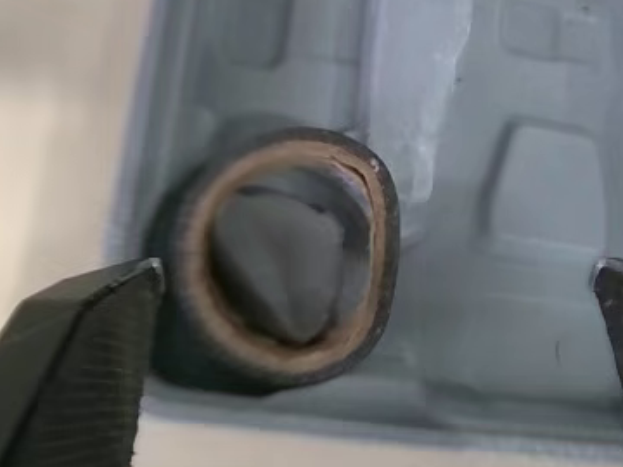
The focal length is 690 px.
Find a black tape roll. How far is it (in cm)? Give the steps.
Location: (208, 350)
Edges: (274, 132), (274, 390)
Span in pixels = 390 - 132 = 258 px
True span ≈ 4.6 cm
Distance from the camera = focal length · true span / span in pixels = 690 · 4.6 / 258 = 12.3 cm
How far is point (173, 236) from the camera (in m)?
0.117
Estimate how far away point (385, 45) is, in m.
0.135
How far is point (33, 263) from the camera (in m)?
0.123
